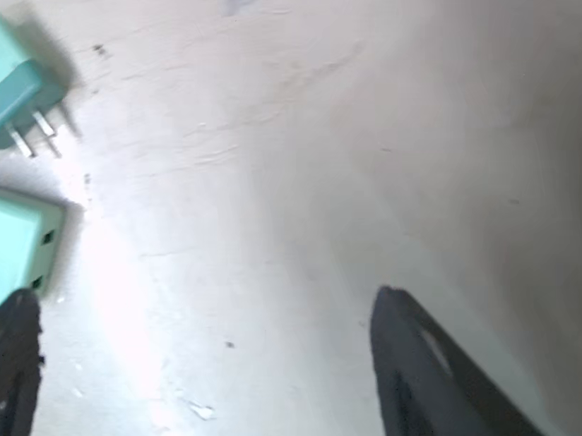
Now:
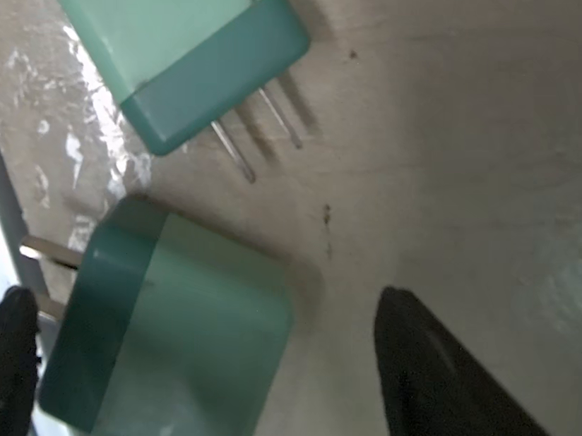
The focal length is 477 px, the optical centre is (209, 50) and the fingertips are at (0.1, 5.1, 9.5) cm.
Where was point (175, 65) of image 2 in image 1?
out of view
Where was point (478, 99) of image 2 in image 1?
[158, 104]
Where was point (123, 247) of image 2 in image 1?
out of view
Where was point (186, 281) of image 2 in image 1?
out of view
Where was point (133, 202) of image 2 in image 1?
out of view
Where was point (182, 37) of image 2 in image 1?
out of view
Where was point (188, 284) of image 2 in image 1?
out of view
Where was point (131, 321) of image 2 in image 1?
out of view
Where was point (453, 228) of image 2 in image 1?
[152, 175]
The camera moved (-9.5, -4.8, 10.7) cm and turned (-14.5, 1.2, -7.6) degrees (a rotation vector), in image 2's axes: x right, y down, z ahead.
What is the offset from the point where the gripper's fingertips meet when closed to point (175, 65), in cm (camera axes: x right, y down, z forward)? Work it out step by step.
Match in image 1: out of view, so can't triangulate
Estimated depth ~ 9.7 cm
Right of the camera = (x - centre x) * depth / focal length = (175 - 209) * 9.7 / 477 = -0.7 cm
Down from the camera = (y - centre y) * depth / focal length = (65 - 50) * 9.7 / 477 = 0.3 cm
Offset = (right, down, depth) - fingertips = (-0.7, 0.3, 9.7) - (0.1, 5.1, 9.5) = (-0.8, -4.8, 0.2) cm
Between the fingers? no
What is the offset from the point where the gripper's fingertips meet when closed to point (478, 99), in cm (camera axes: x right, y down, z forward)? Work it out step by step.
Match in image 1: (158, 104)
Lens distortion: small
Without the rotation = (158, 104) rotated by (14.5, -1.2, 7.6) degrees = (149, -25)
Parallax in x = 149 - 478 = -329 px
Pixels from centre = 149 - 209 = -60 px
Depth = (focal length * move right - pixels from centre * move ahead) / parallax = (477 * (-9.5) - (-60) * 10.7) / (-329) = (-4531.5 - (-642)) / (-329) = -3889.5 / (-329) = 11.8 cm
Right of the camera = (x - centre x) * depth / focal length = (478 - 209) * 11.8 / 477 = 6.7 cm
Down from the camera = (y - centre y) * depth / focal length = (99 - 50) * 11.8 / 477 = 1.2 cm
Offset = (right, down, depth) - fingertips = (6.7, 1.2, 11.8) - (0.1, 5.1, 9.5) = (6.6, -3.9, 2.3) cm
Between the fingers? no
